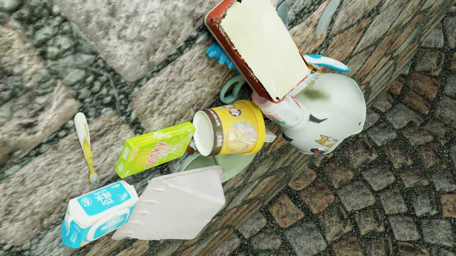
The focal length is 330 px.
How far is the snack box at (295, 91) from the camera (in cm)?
72.7
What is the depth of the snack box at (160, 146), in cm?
63.0
